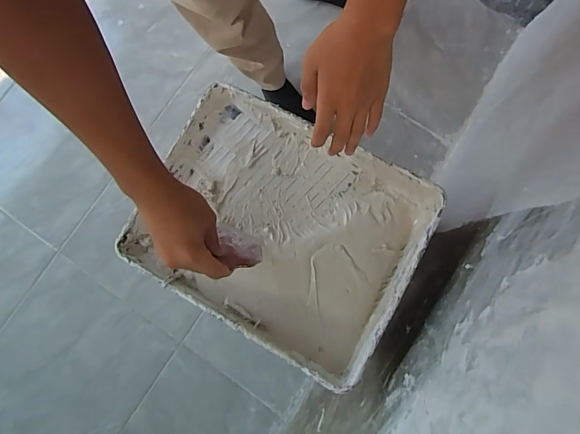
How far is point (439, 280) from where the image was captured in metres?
0.54

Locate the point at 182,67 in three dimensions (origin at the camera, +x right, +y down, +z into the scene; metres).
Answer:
(-0.293, -0.413, 1.069)

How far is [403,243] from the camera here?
552mm

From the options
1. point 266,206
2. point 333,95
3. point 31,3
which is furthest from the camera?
point 266,206

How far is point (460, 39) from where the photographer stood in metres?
1.04

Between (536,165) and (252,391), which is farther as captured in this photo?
(252,391)

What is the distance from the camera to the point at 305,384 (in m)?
0.96

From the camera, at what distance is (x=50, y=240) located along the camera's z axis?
1035 mm

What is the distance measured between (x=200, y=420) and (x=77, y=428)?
0.28 meters

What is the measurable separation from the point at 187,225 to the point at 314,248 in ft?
0.65

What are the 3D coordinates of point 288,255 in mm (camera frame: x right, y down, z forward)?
(-1, 50, 542)

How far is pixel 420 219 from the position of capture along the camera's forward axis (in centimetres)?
53.9

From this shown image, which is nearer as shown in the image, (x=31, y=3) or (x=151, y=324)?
(x=31, y=3)

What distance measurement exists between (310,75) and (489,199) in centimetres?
31.2

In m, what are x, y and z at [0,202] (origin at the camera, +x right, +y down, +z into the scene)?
(-0.740, -0.043, 1.042)

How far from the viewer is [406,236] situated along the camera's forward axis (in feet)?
1.81

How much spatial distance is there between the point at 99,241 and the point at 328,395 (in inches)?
27.44

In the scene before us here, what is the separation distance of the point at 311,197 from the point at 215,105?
0.19m

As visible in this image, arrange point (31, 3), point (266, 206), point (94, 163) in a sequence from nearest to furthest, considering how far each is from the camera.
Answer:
point (31, 3) < point (266, 206) < point (94, 163)

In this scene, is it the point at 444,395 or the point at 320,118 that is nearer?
the point at 444,395

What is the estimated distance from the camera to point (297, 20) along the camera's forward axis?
3.543ft

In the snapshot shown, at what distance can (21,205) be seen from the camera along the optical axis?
104.9cm

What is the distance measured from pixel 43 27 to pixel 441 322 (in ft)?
1.52
